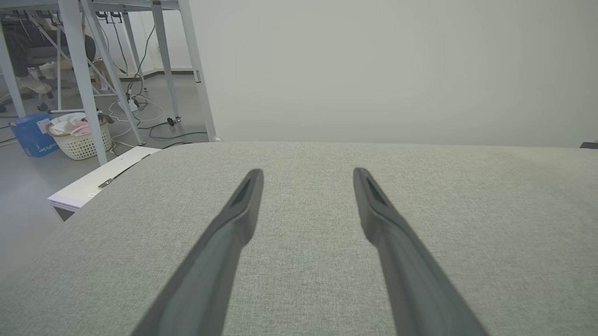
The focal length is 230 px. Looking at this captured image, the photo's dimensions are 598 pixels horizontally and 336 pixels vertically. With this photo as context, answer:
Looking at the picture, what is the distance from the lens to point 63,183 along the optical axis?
3.221 feet

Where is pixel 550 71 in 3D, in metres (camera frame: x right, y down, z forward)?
(0.635, -0.221, 0.540)

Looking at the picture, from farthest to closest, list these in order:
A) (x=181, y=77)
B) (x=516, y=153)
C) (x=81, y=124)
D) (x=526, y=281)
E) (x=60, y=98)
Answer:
(x=181, y=77) → (x=60, y=98) → (x=81, y=124) → (x=516, y=153) → (x=526, y=281)

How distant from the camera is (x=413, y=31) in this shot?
534mm

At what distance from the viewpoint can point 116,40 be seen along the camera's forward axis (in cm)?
214.5

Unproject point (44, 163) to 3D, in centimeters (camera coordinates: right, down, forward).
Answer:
(-136.0, 2.5, 114.2)

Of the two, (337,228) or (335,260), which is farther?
(337,228)

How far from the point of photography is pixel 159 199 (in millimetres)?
320

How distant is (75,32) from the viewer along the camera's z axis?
2.490 feet

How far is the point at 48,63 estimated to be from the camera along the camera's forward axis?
181.3cm

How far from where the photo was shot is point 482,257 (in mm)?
226

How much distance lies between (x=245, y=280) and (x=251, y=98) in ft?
1.816

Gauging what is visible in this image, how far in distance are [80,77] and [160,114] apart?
3.046 feet

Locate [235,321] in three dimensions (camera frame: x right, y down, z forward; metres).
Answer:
(-0.053, 0.137, 0.187)

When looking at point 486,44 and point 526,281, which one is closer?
point 526,281

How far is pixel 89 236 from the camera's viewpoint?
0.267 meters

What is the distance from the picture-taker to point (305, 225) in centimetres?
26.7

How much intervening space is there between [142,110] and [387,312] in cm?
216.2

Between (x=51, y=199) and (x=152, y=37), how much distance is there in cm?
263.7

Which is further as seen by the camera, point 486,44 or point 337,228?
point 486,44

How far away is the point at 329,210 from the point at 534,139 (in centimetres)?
74.5

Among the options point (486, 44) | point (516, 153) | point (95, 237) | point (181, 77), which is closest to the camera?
point (95, 237)

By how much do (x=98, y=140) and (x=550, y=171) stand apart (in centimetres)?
139.9
